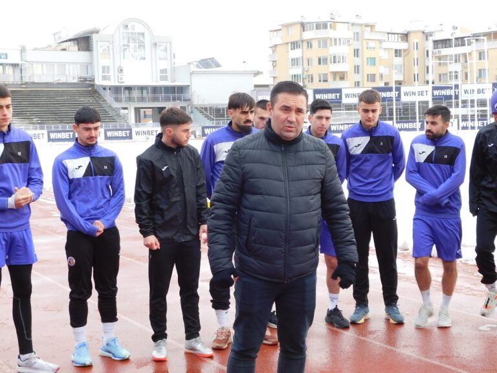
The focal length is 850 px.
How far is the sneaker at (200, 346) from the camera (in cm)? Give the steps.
Edge pixels: (184, 344), (213, 354)
Physical size parallel to the image plane ~ 21.8 cm
Size in pixels = sqrt((213 - 184)**2 + (354 - 344)**2) = 31 px
Depth = focal length * physical size / size in pixels = 850 * 21.8 / 31 = 597.7 cm
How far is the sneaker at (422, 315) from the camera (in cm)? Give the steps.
Edge pixels: (429, 303), (420, 327)
Physical size parallel to the image plane ~ 20.8 cm
Size in pixels = sqrt((429 - 420)**2 + (327 - 303)**2) = 26 px
Depth = focal length * physical size / size in pixels = 850 * 20.8 / 26 = 680.0 cm
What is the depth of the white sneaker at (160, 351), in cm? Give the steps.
Edge pixels: (159, 340), (159, 361)
Physical size parallel to the image plane ~ 15.3 cm
Size in pixels = 361 - 340 = 21 px
Depth = focal length * physical size / size in pixels = 850 * 15.3 / 21 = 619.3 cm
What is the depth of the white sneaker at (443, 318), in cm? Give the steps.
Edge pixels: (443, 306), (443, 328)
Physical size parallel to the image plane ~ 17.3 cm
Size in pixels = 328 - 306 = 22 px
Depth = focal length * physical size / size in pixels = 850 * 17.3 / 22 = 668.4 cm
